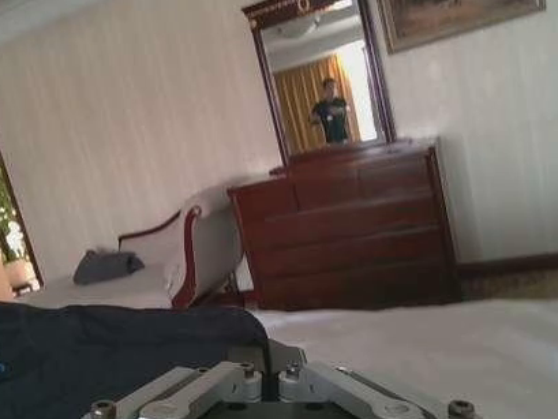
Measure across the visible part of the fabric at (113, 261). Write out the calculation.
Real size ~ 45.0 cm
Edges: (77, 269), (138, 257)
Size in pixels = sqrt((138 - 77)**2 + (269 - 257)**2) = 62 px
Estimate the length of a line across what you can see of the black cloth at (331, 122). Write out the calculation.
Real size ~ 24.4 cm
Edges: (329, 101), (334, 142)
Size in pixels = sqrt((334 - 329)**2 + (142 - 101)**2) = 41 px
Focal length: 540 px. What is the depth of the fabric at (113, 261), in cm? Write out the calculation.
Distance = focal length * real size / size in pixels = 540 * 45.0 / 62 = 391.9 cm
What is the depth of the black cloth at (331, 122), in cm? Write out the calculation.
Distance = focal length * real size / size in pixels = 540 * 24.4 / 41 = 321.4 cm
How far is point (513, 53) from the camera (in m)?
2.811
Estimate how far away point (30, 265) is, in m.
4.753
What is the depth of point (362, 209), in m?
2.866
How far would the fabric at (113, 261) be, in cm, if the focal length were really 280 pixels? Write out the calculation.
Distance = focal length * real size / size in pixels = 280 * 45.0 / 62 = 203.2 cm
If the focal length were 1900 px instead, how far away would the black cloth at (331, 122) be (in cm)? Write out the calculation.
Distance = focal length * real size / size in pixels = 1900 * 24.4 / 41 = 1130.7 cm
